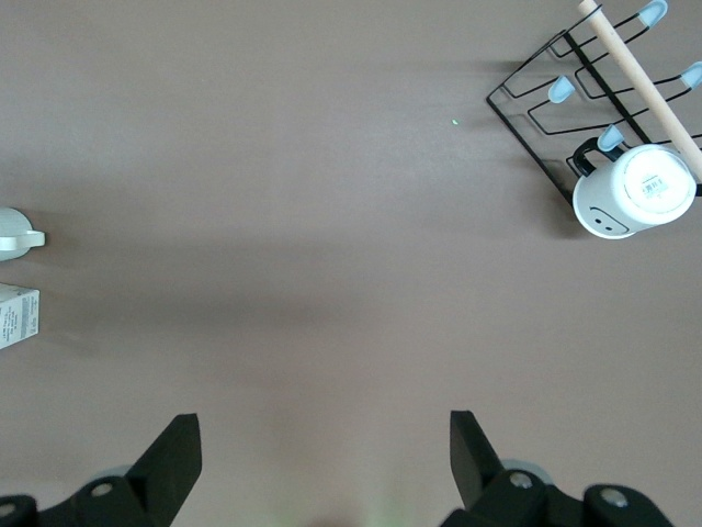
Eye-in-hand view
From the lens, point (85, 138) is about 59.9 centimeters away.
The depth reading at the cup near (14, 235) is 57.6 centimeters.
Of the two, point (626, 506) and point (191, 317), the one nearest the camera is point (626, 506).
